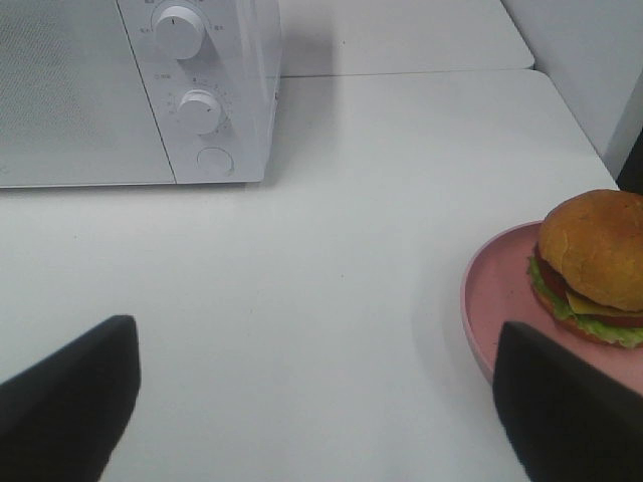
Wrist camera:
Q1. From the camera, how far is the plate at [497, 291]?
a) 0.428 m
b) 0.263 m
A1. a

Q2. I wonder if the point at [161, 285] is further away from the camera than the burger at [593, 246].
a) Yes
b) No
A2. a

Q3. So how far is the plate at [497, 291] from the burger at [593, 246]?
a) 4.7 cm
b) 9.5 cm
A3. b

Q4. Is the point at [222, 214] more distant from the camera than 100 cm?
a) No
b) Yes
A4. a

